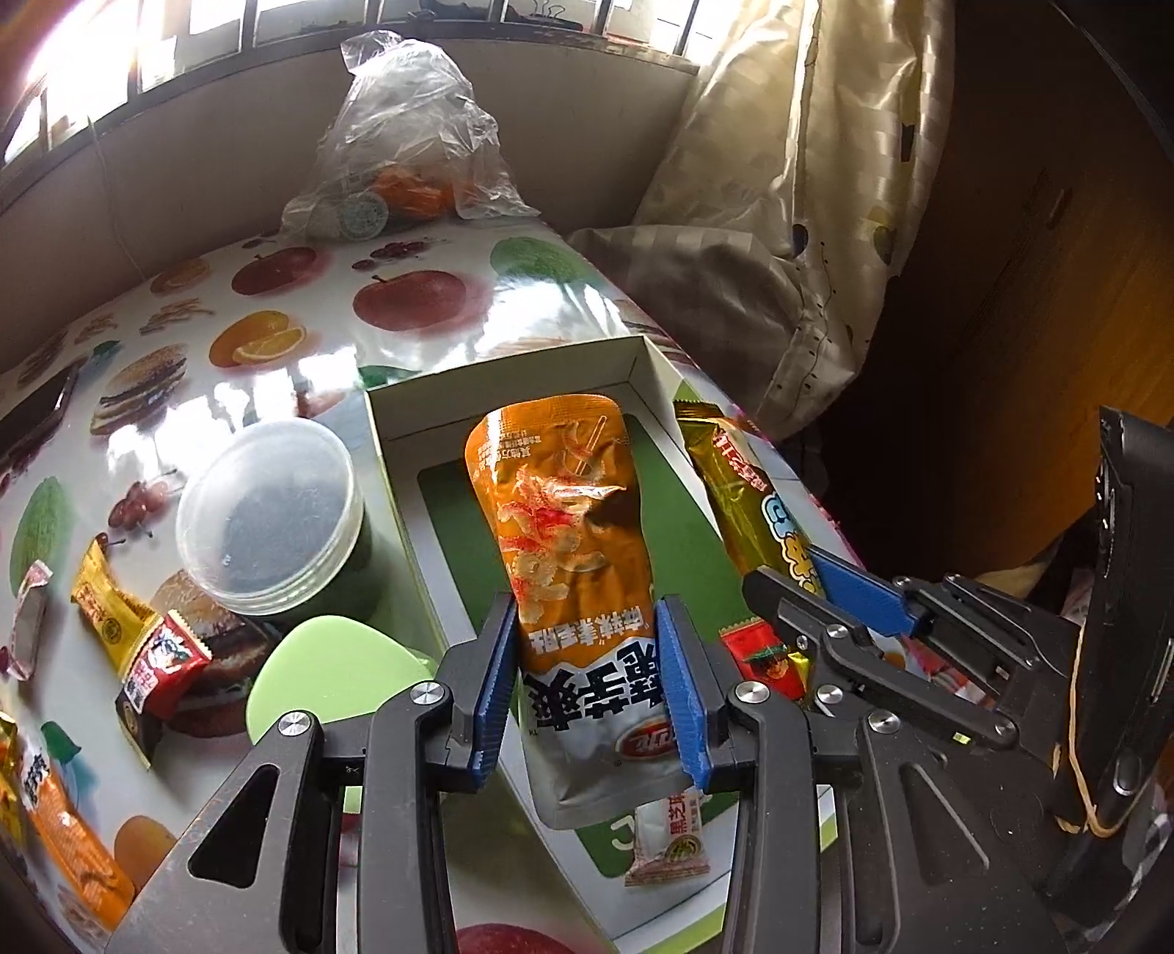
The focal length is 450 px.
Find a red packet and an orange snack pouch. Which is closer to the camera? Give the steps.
Red packet: pixel (760, 654), depth ≈ 16.8 cm
Orange snack pouch: pixel (552, 472), depth ≈ 12.3 cm
Comparison: 12.3 < 16.8
Answer: orange snack pouch
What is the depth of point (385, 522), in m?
0.18
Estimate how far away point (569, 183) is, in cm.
50.8
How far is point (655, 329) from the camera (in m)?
0.30
